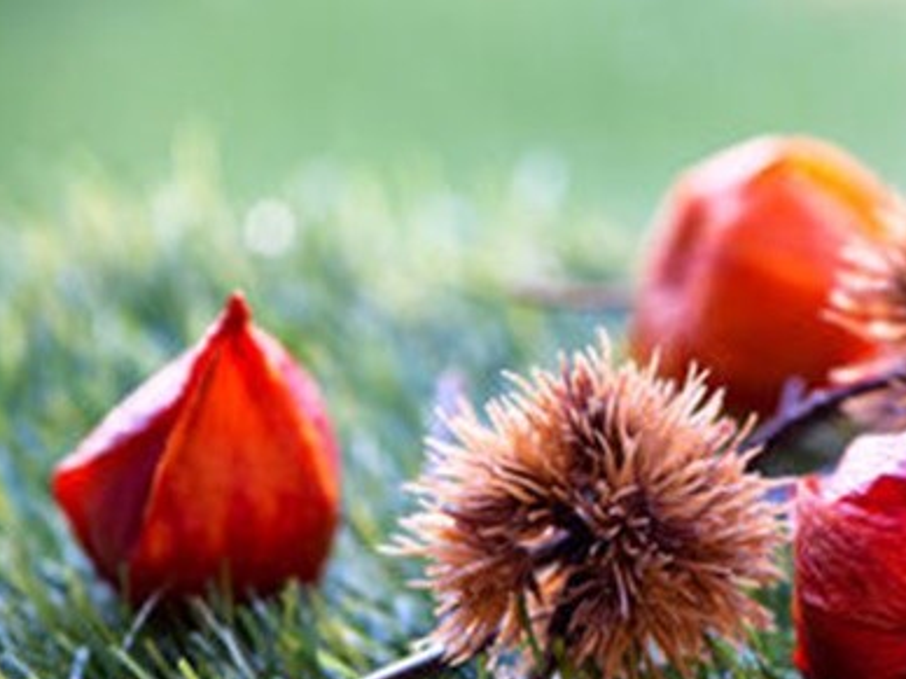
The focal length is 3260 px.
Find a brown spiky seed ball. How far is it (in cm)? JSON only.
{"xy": [594, 521], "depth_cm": 43.7}
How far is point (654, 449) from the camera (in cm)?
44.1
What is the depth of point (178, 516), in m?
0.49
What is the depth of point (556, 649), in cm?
44.1
